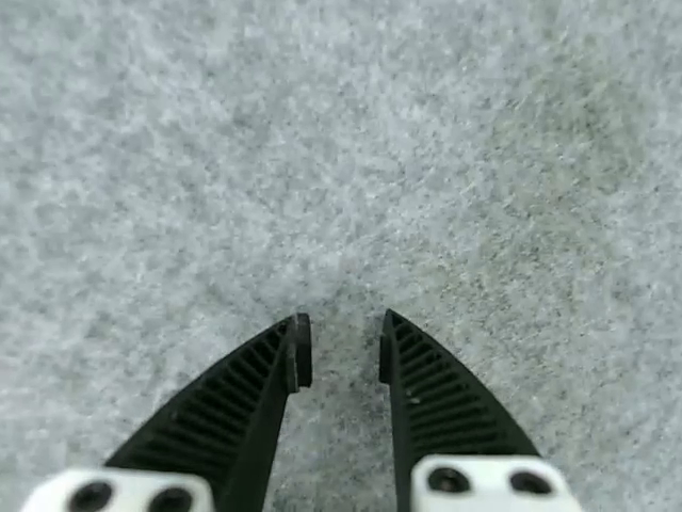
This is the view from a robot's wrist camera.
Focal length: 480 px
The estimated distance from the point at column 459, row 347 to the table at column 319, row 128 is 2.8 inches.
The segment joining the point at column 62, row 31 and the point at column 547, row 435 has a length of 6.5 inches.
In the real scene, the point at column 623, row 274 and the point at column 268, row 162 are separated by 4.1 inches, point to point.
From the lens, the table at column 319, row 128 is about 4.4 inches away.
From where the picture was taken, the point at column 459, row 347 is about 5.3 inches away.
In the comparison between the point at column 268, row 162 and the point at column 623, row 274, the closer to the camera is the point at column 268, row 162.
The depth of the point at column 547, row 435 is 5.8 inches.
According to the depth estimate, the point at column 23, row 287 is 4.4 inches from the camera.
